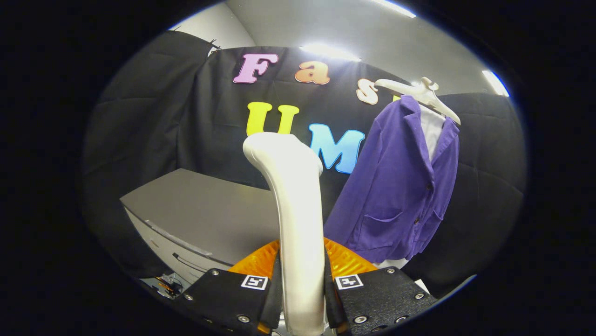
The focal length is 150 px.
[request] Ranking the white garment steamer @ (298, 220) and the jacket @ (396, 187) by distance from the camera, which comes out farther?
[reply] The jacket
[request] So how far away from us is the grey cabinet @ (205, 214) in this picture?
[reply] 281 millimetres
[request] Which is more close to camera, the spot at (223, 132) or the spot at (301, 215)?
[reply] The spot at (301, 215)
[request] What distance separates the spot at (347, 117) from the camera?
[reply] 897 millimetres
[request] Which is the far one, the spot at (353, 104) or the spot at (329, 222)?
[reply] The spot at (353, 104)
